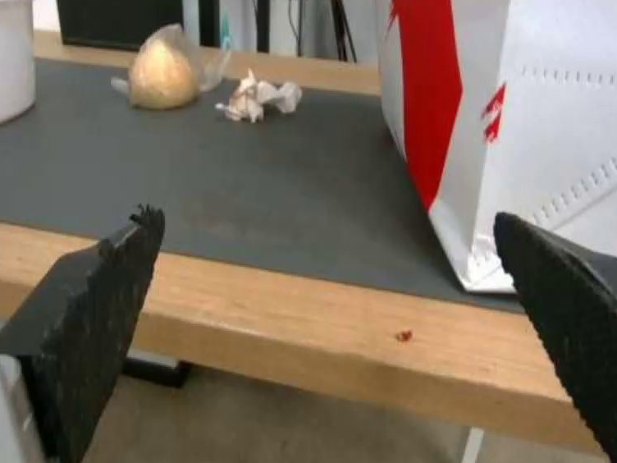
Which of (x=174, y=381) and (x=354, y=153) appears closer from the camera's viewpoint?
(x=354, y=153)

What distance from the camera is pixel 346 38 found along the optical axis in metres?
2.838

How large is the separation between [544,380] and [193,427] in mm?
1057

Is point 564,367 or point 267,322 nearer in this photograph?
point 564,367

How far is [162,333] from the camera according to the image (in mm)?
237

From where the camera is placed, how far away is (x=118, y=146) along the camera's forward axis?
0.391m

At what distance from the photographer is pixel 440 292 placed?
0.847ft

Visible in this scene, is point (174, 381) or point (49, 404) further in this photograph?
point (174, 381)

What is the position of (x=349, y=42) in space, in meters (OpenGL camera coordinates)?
(0.292, 1.023, -2.860)

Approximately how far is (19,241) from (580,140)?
1.157 ft

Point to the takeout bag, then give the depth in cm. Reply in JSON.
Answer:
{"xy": [560, 92], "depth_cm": 21.5}

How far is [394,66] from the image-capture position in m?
0.290

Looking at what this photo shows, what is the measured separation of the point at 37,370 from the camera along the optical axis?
0.069 m

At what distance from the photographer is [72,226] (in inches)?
11.08

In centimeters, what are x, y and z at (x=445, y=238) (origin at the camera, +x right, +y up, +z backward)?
(8.7, -0.3, -25.6)

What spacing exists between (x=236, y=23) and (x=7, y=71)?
1.040 metres

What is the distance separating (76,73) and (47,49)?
0.676 feet

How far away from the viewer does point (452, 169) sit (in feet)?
0.803
